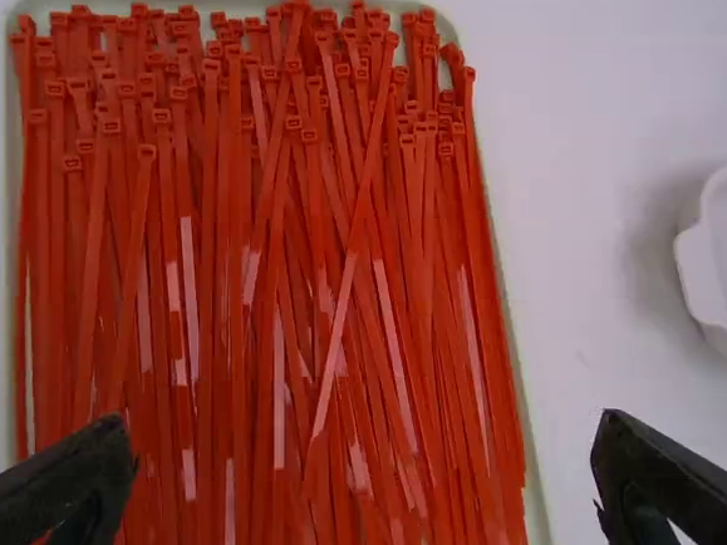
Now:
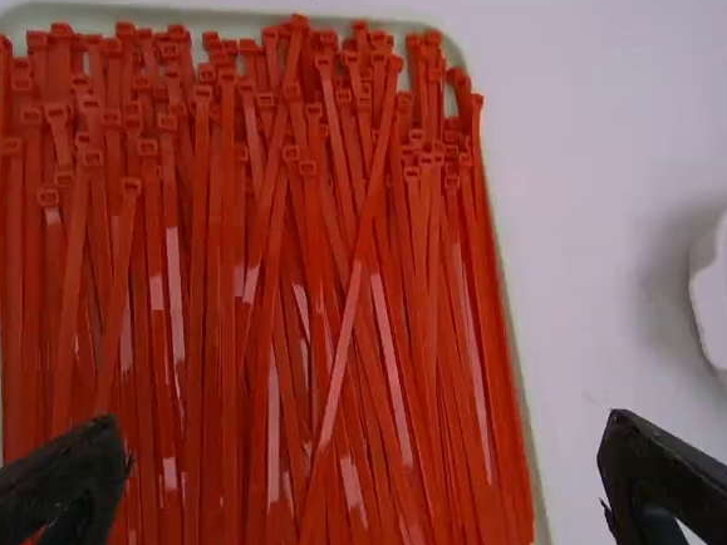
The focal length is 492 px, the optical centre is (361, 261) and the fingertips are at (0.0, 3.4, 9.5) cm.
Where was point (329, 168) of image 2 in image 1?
[329, 136]
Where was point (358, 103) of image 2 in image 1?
[356, 76]
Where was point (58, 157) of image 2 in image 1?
[80, 125]
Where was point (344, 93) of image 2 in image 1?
[343, 67]
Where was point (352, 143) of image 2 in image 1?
[350, 113]
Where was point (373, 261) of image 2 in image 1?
[371, 224]
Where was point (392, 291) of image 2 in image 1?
[390, 253]
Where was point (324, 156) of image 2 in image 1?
[325, 125]
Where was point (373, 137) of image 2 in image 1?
[370, 107]
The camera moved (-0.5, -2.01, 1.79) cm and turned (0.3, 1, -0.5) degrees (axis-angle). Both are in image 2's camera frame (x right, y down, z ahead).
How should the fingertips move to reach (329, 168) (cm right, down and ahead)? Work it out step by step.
In image 1: (329, 136)
Lens distortion: small
Without the rotation = (329, 136) rotated by (-0.3, -1, 0.5) degrees = (321, 138)
Shift in y = 138 − 168 = -30 px
Pixels from centre = 138 − 261 = -123 px
Depth = (focal length × move down − pixels from centre × move ahead) ÷ shift = (492 × (-2.01) − (-123) × 1.79) ÷ (-30) = (-988.92 − (-220.17)) ÷ (-30) = -768.75 ÷ (-30) = 25.6 cm
Right of the camera = (x − centre x) × depth ÷ focal length = (329 − 361) × 25.6 ÷ 492 = -1.7 cm
Down from the camera = (y − centre y) × depth ÷ focal length = (168 − 261) × 25.6 ÷ 492 = -4.8 cm
From the fingertips = (right, down, depth) − fingertips = (-1.7, -4.8, 25.6) − (0.0, 3.4, 9.5) = (-1.7, -8.2, 16.1) cm
Is that point where the fingertips would close? no
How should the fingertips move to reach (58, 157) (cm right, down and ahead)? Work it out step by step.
In image 1: (80, 125)
Lens distortion: small
Without the rotation = (80, 125) rotated by (-0.3, -1, 0.5) degrees = (70, 124)
Shift in y = 124 − 157 = -33 px
Pixels from centre = 124 − 261 = -137 px
Depth = (focal length × move down − pixels from centre × move ahead) ÷ shift = (492 × (-2.01) − (-137) × 1.79) ÷ (-33) = (-988.92 − (-245.23)) ÷ (-33) = -743.69 ÷ (-33) = 22.5 cm
Right of the camera = (x − centre x) × depth ÷ focal length = (58 − 361) × 22.5 ÷ 492 = -13.9 cm
Down from the camera = (y − centre y) × depth ÷ focal length = (157 − 261) × 22.5 ÷ 492 = -4.8 cm
From the fingertips = (right, down, depth) − fingertips = (-13.9, -4.8, 22.5) − (0.0, 3.4, 9.5) = (-13.9, -8.2, 13.0) cm
Is that point where the fingertips would close? no
